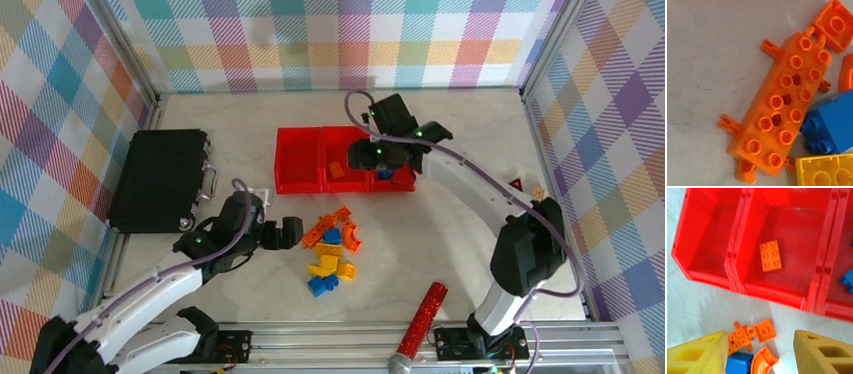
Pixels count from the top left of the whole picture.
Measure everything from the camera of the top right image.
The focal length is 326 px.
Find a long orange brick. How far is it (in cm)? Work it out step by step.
Location: (783, 110)
Edge pixels: (735, 175), (810, 25)
Apparent span = sqrt((810 - 735)^2 + (175 - 25)^2) = 168 px
Physical span ≈ 11.9 cm
Distance from the camera = focal length * physical span / apparent span = 326 * 11.9 / 168 = 23.1 cm
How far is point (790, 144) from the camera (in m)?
0.204
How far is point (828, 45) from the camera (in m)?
0.249
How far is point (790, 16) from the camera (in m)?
0.251
